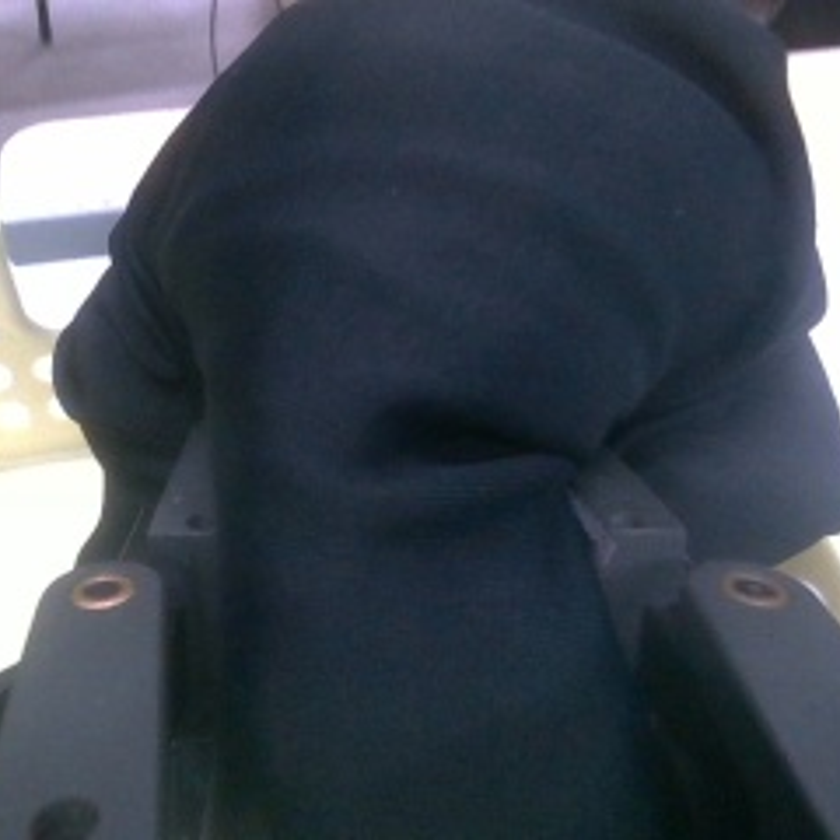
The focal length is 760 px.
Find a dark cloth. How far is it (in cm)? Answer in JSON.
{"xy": [463, 278], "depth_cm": 7.6}
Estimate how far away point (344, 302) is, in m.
0.077
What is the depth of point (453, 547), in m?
0.074
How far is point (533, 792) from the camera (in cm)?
6.8
